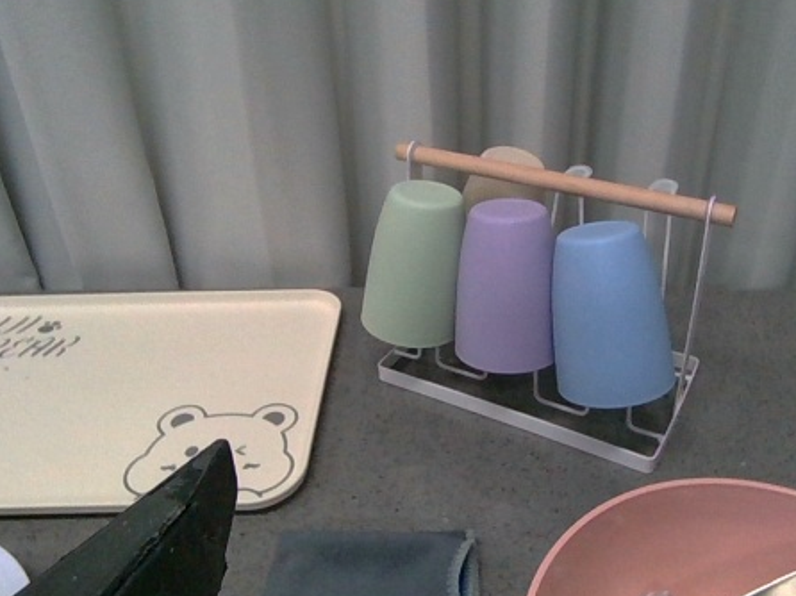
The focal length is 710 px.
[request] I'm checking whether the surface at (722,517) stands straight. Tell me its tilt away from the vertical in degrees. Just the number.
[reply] 11
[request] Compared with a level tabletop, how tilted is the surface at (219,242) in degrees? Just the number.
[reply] 88
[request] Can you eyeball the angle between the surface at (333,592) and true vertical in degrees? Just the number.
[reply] 85
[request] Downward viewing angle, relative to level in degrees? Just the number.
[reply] 30
